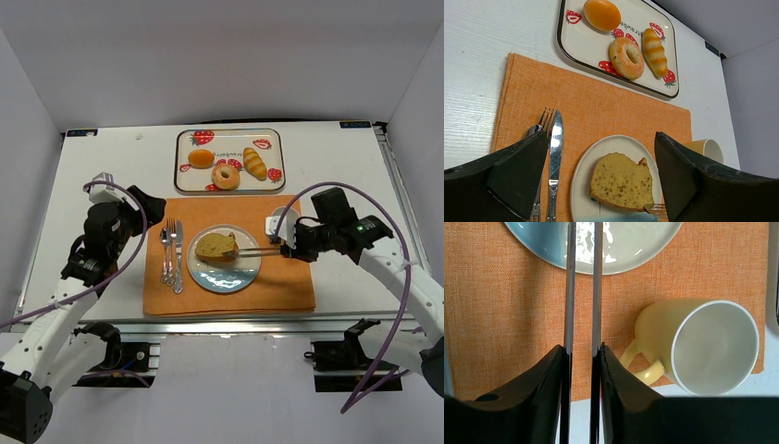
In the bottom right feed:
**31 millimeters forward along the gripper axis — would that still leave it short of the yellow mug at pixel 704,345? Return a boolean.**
true

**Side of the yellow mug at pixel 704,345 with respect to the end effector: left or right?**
right

